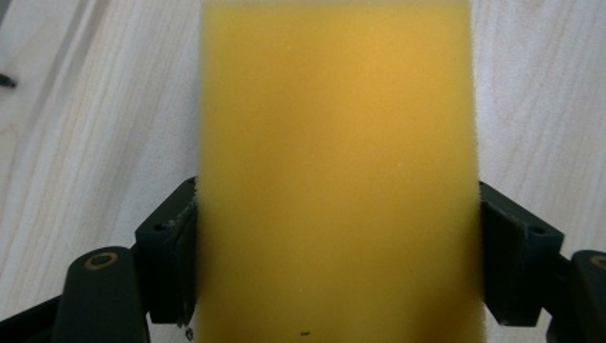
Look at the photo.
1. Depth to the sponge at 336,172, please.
The depth is 7.0 centimetres.
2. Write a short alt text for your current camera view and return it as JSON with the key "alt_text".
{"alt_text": "Close-up of a yellow foam block between two black gripper fingers above a pale wood-grain surface"}
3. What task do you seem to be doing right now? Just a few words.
Gripping a yellow foam block
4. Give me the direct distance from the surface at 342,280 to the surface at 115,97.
~10.3 centimetres
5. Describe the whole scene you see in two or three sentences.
A yellow, sponge-like block fills the middle of the view, with a black gripper finger on either side of it. Beneath it is a pale surface with a wood-grain pattern. A small part of something dark shows at the left edge.
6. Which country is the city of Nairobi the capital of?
Nairobi is the capital of Kenya.
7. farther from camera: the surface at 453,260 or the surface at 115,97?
The surface at 115,97 is further.
